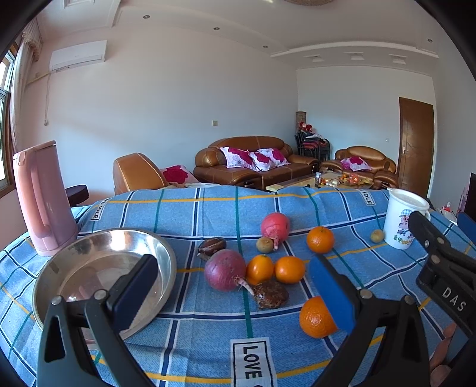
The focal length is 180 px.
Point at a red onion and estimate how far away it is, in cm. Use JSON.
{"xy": [225, 269], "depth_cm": 19.1}
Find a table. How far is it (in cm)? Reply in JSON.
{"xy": [208, 208], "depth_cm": 34.3}
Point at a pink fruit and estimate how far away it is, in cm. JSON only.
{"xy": [275, 226], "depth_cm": 27.9}
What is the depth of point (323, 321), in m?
0.12
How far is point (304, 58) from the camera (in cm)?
289.2
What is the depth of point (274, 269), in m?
0.21
